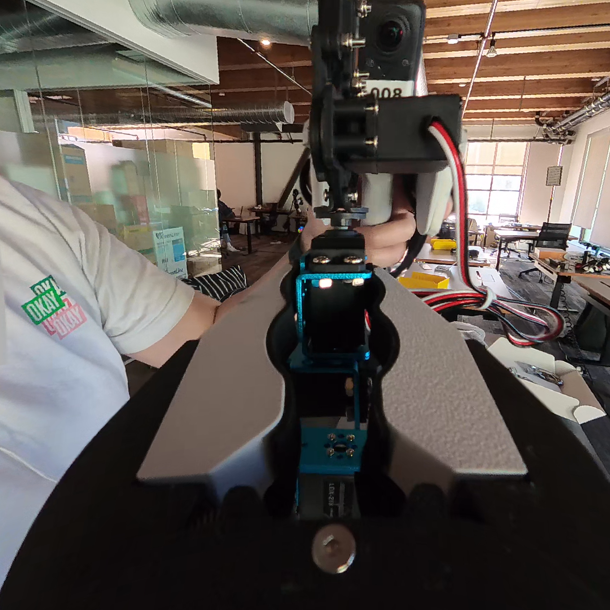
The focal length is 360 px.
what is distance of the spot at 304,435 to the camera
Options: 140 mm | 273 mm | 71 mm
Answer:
140 mm
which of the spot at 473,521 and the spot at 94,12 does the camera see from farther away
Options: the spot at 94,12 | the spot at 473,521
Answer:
the spot at 94,12
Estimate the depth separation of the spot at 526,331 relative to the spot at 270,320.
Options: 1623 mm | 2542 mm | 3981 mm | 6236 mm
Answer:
3981 mm
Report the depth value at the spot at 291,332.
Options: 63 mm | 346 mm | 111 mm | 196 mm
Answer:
111 mm
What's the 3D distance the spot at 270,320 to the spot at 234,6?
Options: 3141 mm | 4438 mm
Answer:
3141 mm
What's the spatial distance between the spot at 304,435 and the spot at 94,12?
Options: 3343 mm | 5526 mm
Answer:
3343 mm
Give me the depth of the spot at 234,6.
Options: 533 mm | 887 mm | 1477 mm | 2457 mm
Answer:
2457 mm
